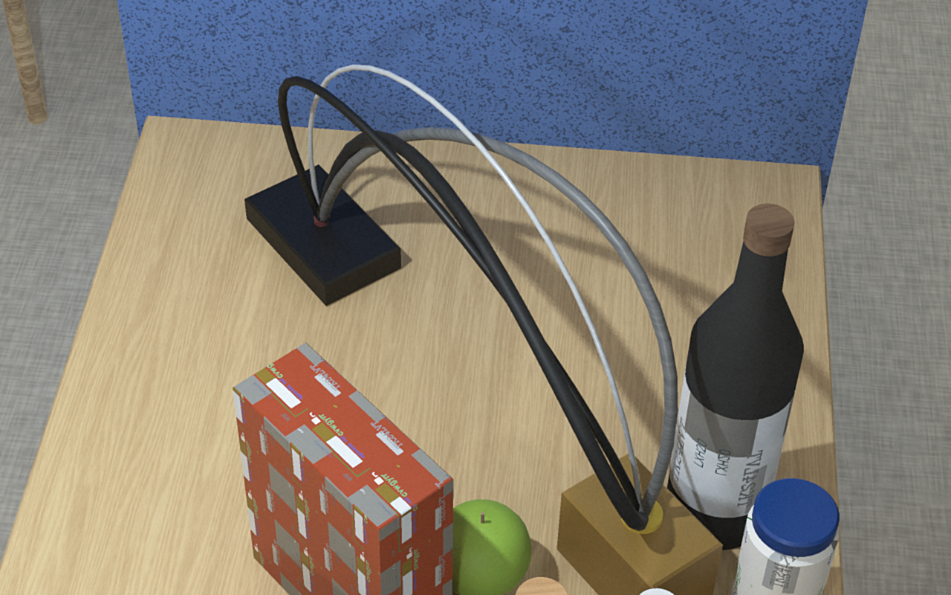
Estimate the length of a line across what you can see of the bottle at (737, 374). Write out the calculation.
True size ≈ 7.4 cm
Edges: (686, 363), (795, 387)
Size in the image = √((795 - 686)² + (387 - 363)²) = 112 px
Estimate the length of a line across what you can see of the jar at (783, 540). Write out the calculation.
True size ≈ 6.1 cm
Edges: (744, 532), (835, 551)
Size in the image = √((835 - 744)² + (551 - 532)²) = 93 px
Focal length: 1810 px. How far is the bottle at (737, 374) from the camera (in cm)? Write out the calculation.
Depth = focal length · true size / size in the image = 1810 · 7.4 / 112 = 119.6 cm
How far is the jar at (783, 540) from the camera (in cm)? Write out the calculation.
Depth = focal length · true size / size in the image = 1810 · 6.1 / 93 = 118.7 cm
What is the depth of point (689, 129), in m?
1.594
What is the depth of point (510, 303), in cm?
121.3
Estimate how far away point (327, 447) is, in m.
1.142
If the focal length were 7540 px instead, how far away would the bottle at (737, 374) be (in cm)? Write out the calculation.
Depth = focal length · true size / size in the image = 7540 · 7.4 / 112 = 498.2 cm
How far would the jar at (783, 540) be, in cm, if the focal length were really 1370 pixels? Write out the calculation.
Depth = focal length · true size / size in the image = 1370 · 6.1 / 93 = 89.9 cm
